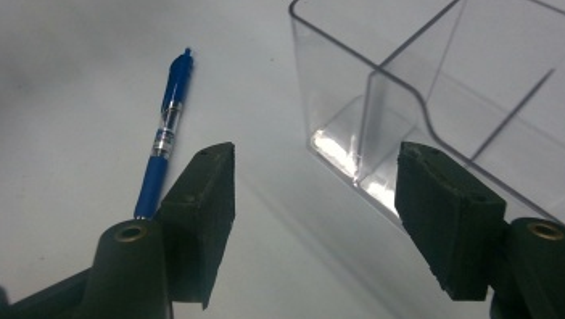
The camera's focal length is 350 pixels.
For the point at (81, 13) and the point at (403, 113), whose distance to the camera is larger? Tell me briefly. I think the point at (81, 13).
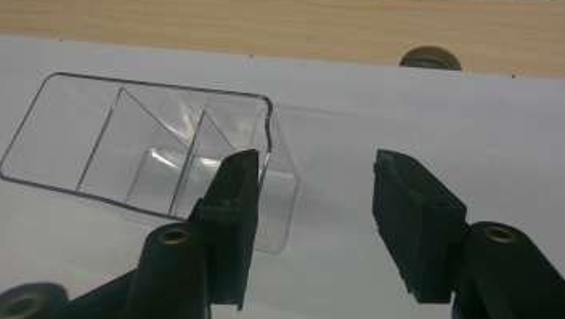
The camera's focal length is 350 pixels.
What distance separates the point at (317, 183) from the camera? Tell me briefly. It's roughly 24.4 cm from the lens.
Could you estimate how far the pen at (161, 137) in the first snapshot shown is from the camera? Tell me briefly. It's about 22.3 cm away.
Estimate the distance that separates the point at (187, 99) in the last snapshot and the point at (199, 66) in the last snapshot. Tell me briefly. Roughly 12.6 cm in a straight line.
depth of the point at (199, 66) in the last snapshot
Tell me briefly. I'd estimate 29.9 cm.
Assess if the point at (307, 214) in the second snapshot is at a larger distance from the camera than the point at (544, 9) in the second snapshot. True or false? false
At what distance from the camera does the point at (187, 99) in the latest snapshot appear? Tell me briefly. Roughly 18.4 cm.
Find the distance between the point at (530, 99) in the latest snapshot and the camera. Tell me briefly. Around 23.7 cm.
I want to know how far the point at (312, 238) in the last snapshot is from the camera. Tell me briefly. Close to 23.2 cm.
